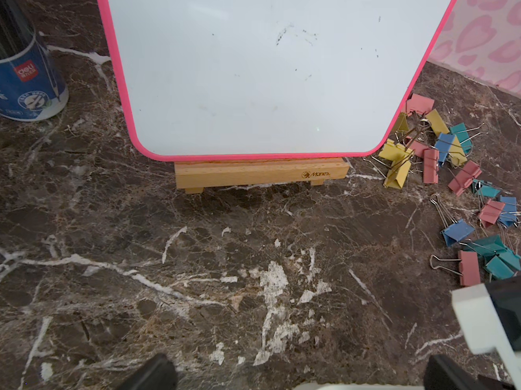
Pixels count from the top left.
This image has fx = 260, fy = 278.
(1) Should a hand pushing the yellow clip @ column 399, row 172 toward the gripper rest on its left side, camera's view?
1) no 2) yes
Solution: 1
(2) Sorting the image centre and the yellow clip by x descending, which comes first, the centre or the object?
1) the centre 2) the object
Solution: 2
